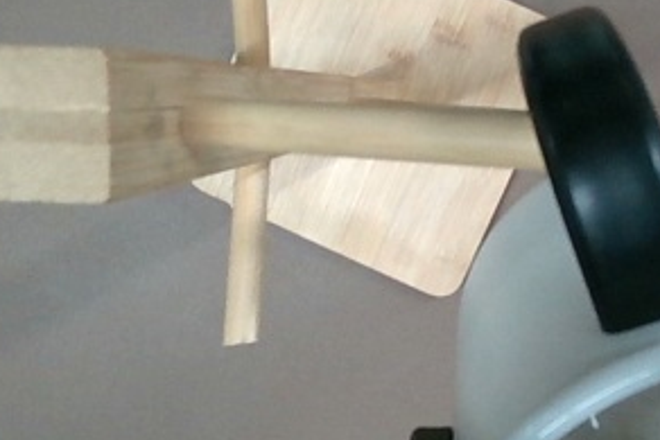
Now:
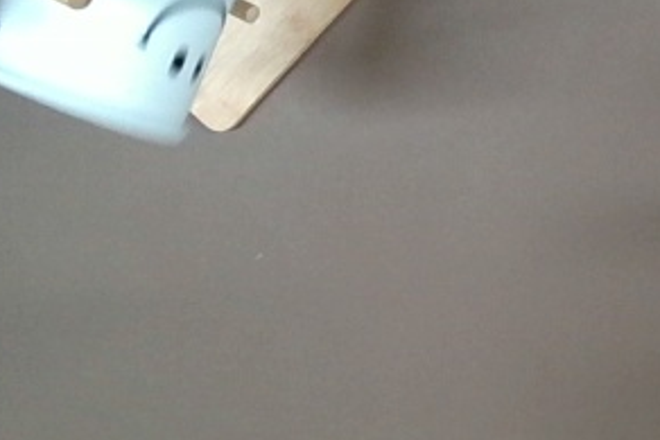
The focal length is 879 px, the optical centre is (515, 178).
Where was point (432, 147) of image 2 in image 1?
out of view
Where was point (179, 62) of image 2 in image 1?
moved
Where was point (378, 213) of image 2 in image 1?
out of view
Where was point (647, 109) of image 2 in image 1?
out of view
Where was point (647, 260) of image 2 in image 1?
out of view
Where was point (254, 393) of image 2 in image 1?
out of view
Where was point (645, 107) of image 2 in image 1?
out of view
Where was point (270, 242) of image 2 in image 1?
hidden
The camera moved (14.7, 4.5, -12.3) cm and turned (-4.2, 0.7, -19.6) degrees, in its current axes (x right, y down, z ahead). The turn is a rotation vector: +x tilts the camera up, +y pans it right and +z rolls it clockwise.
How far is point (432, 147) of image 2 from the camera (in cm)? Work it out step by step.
Match in image 1: out of view, so can't triangulate
Depth: about 60.3 cm
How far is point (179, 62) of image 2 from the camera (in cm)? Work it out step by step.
Match in image 1: it moved, so can't triangulate
Depth: about 33.2 cm
